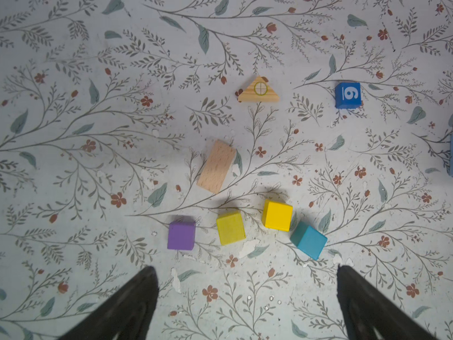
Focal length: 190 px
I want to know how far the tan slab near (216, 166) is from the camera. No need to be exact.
About 25 cm.

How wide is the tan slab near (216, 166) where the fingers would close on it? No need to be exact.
About 3 cm.

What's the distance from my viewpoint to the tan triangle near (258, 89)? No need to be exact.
About 26 cm.

